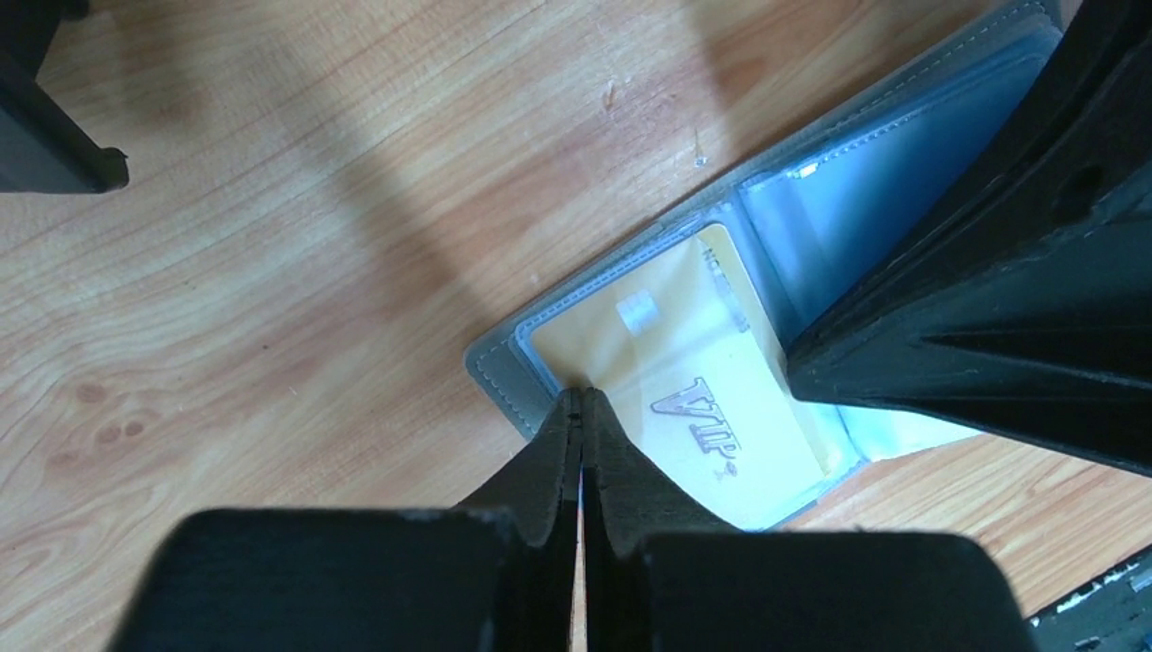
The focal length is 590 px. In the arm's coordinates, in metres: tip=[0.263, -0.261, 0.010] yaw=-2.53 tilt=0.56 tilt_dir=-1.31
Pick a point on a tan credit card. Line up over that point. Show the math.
Tan credit card: pixel (666, 340)
Where the gripper would land: (577, 391)
Gap right in the picture ≈ 0.021 m
Gap up in the picture ≈ 0.016 m
Picture right, in the arm's axes = (cos(yaw), sin(yaw)) = (cos(-2.53), sin(-2.53)) = (-0.819, -0.574)
Picture up, in the arm's axes = (-sin(yaw), cos(yaw)) = (0.574, -0.819)
Move = gap right * picture right + gap up * picture up = 0.021 * (-0.819, -0.574) + 0.016 * (0.574, -0.819) = (-0.008, -0.025) m
New position = tip + move = (0.263, -0.261) + (-0.008, -0.025) = (0.255, -0.286) m
Distance to move = sqrt((-0.008)^2 + (-0.025)^2) = 0.026 m
Lined up already (within 0.02 m)? 0.026 >= 0.02, so no
